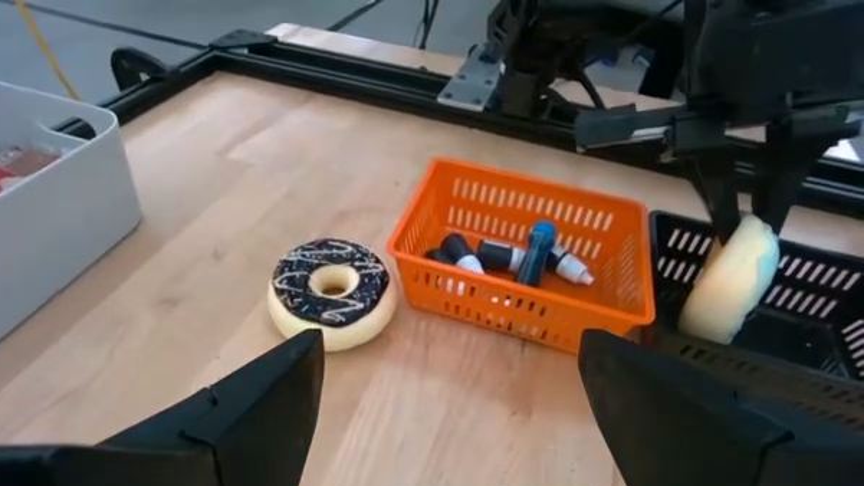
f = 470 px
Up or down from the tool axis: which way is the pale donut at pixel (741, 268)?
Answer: For pointing at the pale donut at pixel (741, 268), the required vertical shift in gripper coordinates is down.
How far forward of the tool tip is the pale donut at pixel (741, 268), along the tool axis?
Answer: Around 14.3 centimeters to go.
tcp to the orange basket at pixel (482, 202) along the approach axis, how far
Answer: 25.0 centimeters or so.
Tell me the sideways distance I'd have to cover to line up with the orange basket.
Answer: 4.5 centimeters to the right, approximately.
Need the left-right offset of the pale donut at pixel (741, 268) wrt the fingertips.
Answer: 17.4 centimeters to the right to line up with the pale donut at pixel (741, 268).
